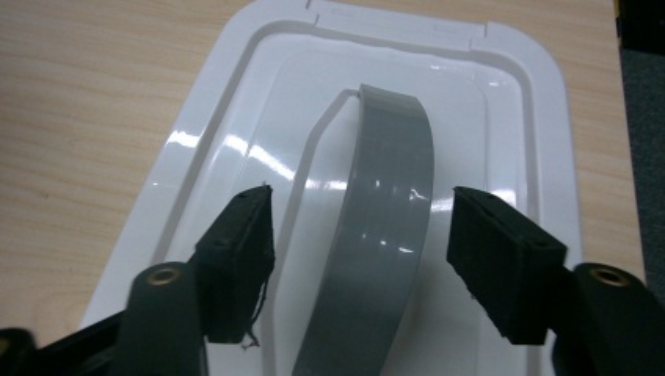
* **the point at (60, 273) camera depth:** 5 in
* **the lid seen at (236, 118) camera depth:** 6 in
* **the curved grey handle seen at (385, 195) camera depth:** 4 in
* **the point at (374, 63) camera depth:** 7 in
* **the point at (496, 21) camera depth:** 7 in
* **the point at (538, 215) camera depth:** 5 in
